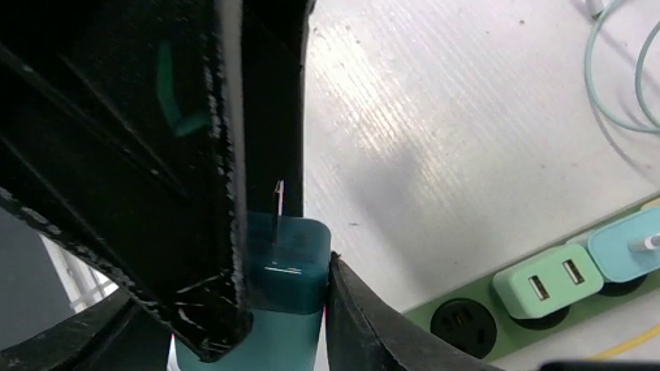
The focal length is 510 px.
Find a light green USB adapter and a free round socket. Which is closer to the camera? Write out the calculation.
Light green USB adapter: at (550, 279), depth ≈ 24.9 cm
Free round socket: at (464, 320), depth ≈ 29.7 cm
Compare the depths: 24.9 < 29.7
Closer: light green USB adapter
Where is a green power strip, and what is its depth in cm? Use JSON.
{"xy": [496, 313], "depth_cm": 29.6}
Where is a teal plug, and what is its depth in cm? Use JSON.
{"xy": [276, 340], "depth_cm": 13.0}
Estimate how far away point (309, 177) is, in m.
0.36
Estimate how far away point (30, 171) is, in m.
0.09
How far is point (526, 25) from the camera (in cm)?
34.6
